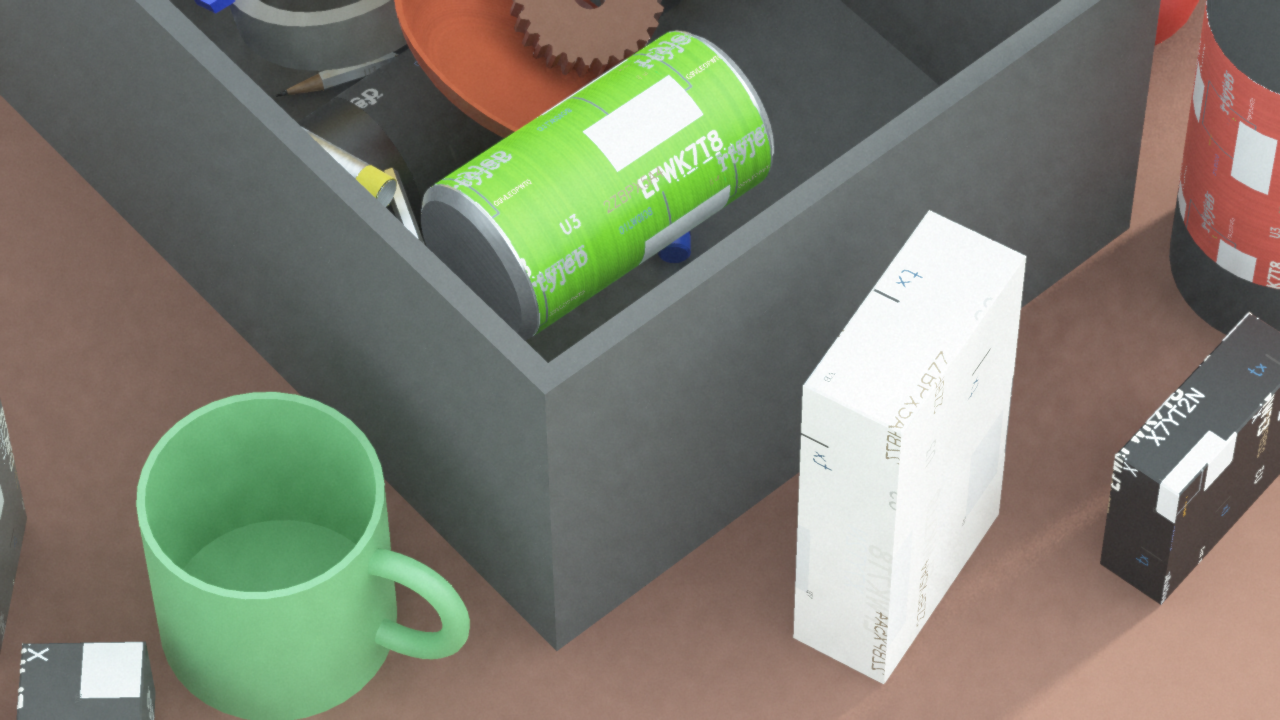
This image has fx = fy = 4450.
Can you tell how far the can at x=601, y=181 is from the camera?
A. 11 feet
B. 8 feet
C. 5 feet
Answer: C
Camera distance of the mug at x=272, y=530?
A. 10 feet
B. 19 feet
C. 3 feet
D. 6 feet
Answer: D
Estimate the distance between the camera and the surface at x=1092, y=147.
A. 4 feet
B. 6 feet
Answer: B
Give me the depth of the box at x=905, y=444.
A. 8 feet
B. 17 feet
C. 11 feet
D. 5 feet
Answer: D
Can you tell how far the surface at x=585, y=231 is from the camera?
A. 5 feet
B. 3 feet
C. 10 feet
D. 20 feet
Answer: A
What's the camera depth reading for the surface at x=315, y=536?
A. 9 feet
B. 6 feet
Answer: B
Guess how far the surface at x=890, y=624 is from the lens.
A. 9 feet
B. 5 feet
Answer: B
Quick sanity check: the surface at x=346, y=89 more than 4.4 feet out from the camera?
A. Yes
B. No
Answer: A
